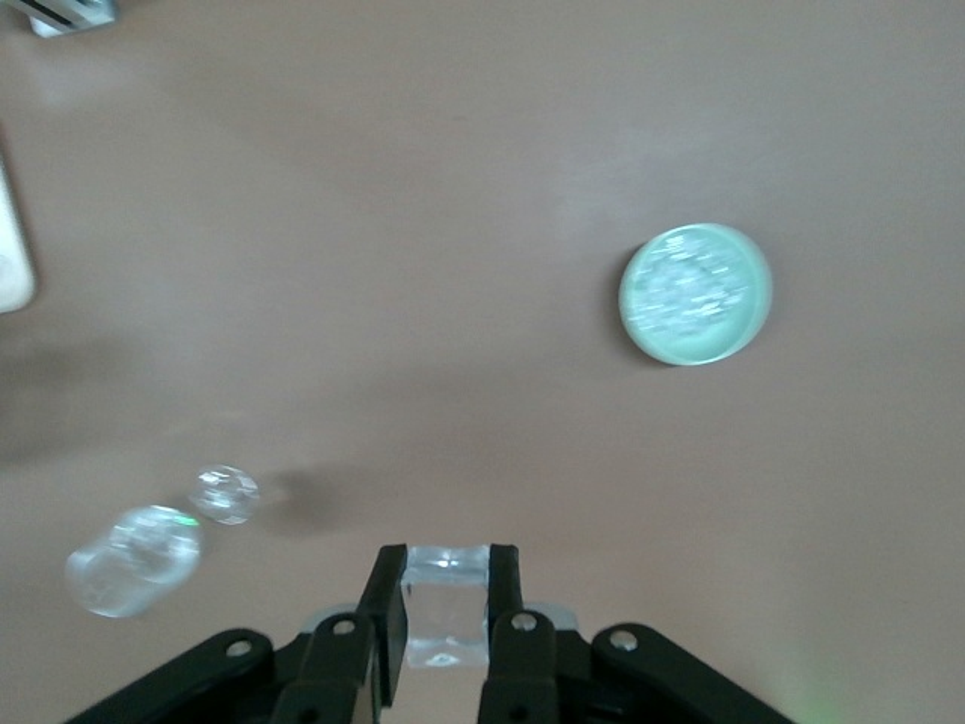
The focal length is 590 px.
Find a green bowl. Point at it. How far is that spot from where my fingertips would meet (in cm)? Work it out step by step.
Where the fingertips would meet: at (447, 576), depth ≈ 16.4 cm
Green bowl: at (695, 287), depth ≈ 58.1 cm
Forward = object depth - fingertip depth = 58.1 - 16.4 = 41.7 cm
Right of the fingertips ≈ 22.0 cm
Down from the fingertips ≈ -13.7 cm
Total distance = √(forward² + right² + down²) = √(41.7² + 22.0² + (-13.7)²) = 49.1 cm
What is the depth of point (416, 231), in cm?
61.6
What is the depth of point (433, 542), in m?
0.671
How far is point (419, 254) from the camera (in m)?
0.620
